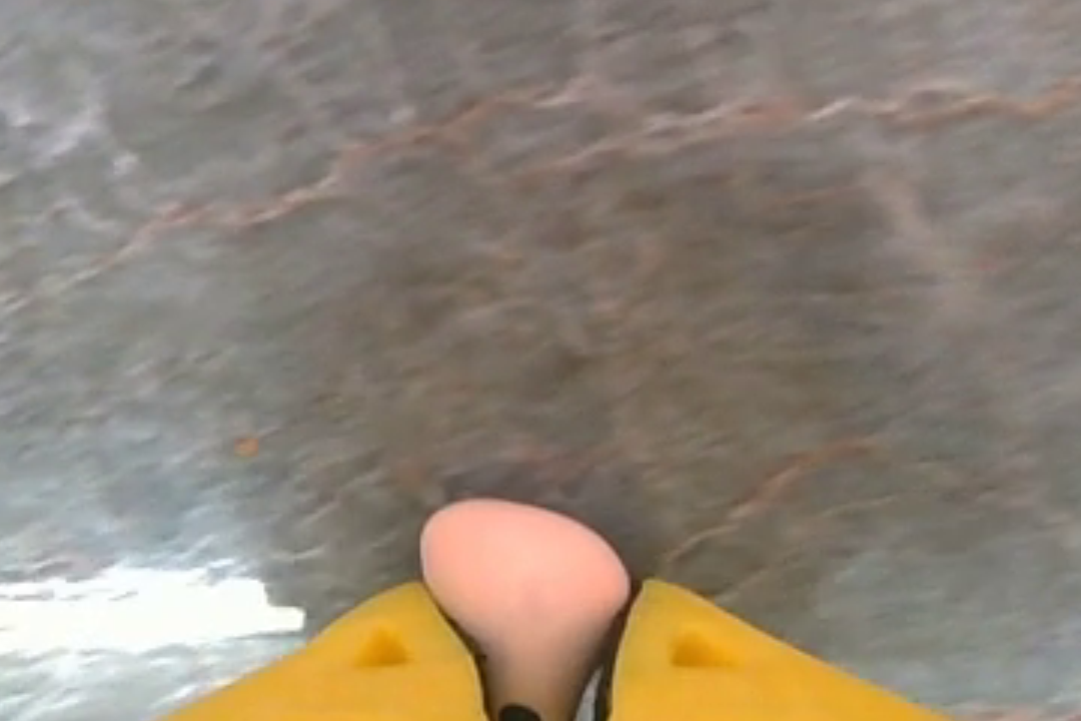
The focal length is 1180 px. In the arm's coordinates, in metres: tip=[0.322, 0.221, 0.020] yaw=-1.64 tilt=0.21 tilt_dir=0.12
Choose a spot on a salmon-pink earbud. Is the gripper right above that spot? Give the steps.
Salmon-pink earbud: at (523, 590)
Going straight down, the gripper lands at: (565, 622)
Offset right in the image ≈ -0.002 m
Offset up in the image ≈ 0.007 m
Image right, in the arm's axes = (cos(yaw), sin(yaw)) = (cos(-1.64), sin(-1.64)) = (-0.069, -0.998)
Image up, in the arm's axes = (-sin(yaw), cos(yaw)) = (0.998, -0.069)
Move = offset right × image right + offset up × image up = -0.002 × (-0.069, -0.998) + 0.007 × (0.998, -0.069) = (0.007, 0.002) m
New position = tip + move = (0.322, 0.221) + (0.007, 0.002) = (0.329, 0.223) m
Distance to move = √(0.007² + 0.002²) = 0.007 m
Lined up (within 0.02 m)? 0.007 < 0.02, so yes
